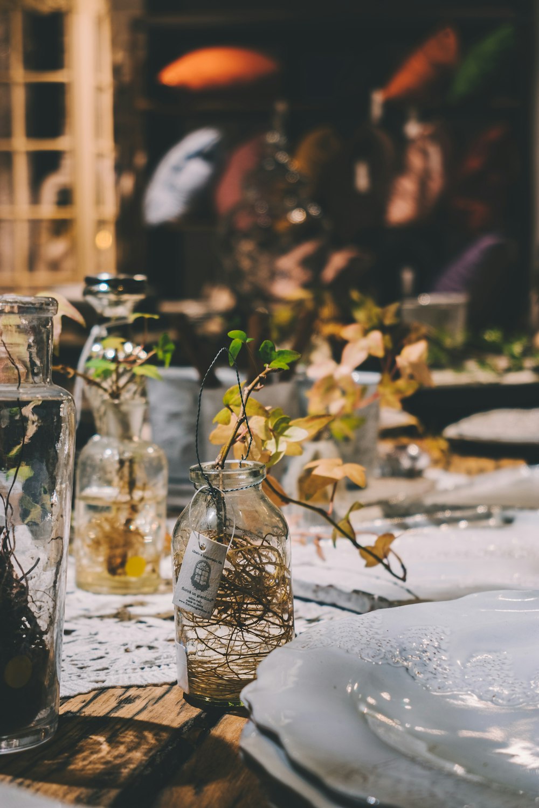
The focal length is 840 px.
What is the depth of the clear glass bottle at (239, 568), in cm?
57.0
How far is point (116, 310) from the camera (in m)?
0.882
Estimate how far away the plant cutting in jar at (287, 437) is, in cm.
63.7
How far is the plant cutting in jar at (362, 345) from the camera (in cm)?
101.0
